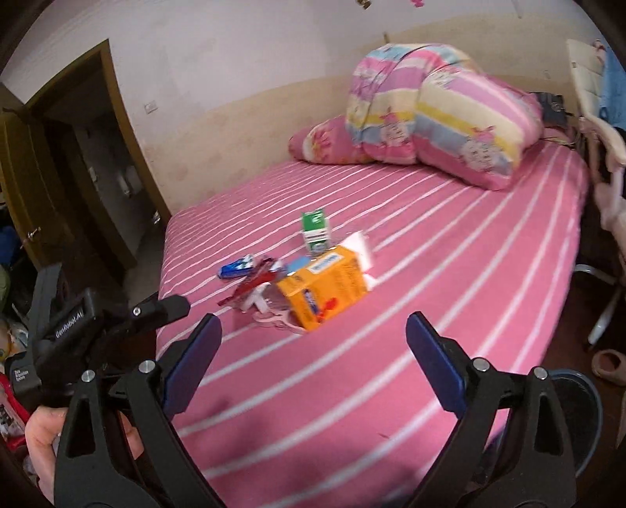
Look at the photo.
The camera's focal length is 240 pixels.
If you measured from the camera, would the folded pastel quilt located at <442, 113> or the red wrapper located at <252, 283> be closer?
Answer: the red wrapper
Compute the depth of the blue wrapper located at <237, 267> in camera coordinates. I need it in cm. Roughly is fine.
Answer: ~47 cm
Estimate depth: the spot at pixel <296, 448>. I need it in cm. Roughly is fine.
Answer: ~19 cm
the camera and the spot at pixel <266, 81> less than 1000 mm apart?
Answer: no
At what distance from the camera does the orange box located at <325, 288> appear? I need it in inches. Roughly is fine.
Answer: ~12 in
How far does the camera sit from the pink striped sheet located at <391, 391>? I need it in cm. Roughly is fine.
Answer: ~22 cm
